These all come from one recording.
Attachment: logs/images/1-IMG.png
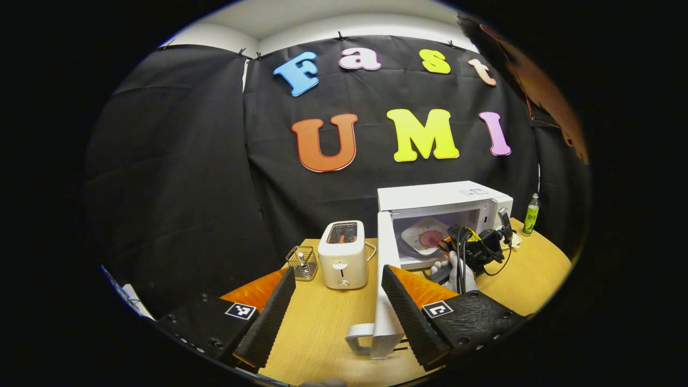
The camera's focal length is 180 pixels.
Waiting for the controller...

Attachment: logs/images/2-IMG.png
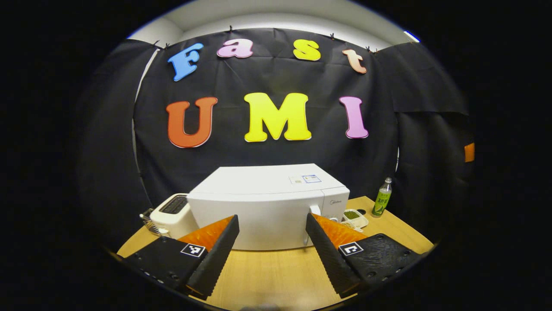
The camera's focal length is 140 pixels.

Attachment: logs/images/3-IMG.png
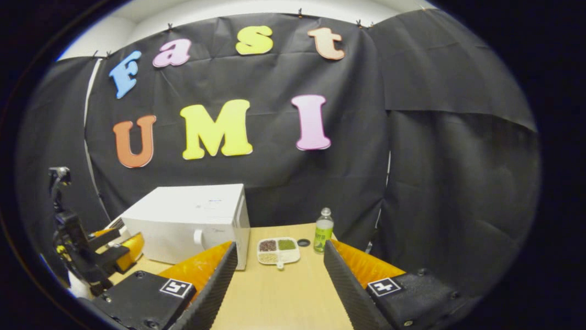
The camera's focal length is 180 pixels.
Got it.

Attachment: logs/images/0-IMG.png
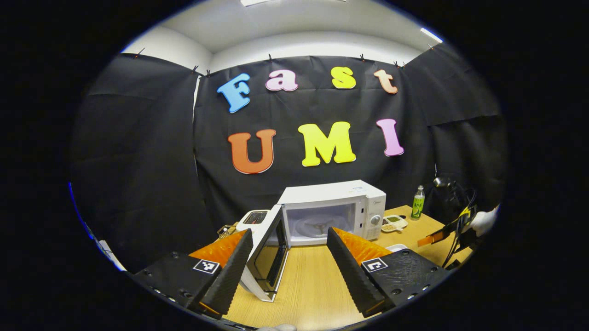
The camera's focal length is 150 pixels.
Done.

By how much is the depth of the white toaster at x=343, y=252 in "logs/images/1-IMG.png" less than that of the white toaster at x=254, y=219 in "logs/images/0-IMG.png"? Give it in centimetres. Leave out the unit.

15.2

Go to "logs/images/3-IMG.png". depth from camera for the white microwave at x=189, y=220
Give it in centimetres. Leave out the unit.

39.9

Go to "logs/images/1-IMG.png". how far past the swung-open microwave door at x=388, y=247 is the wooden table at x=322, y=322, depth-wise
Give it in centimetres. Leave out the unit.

5.7

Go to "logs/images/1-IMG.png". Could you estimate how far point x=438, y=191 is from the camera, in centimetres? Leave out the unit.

50.4

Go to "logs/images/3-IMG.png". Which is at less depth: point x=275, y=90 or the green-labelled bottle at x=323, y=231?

green-labelled bottle at x=323, y=231

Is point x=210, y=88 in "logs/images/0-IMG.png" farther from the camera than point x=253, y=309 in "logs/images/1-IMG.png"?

yes

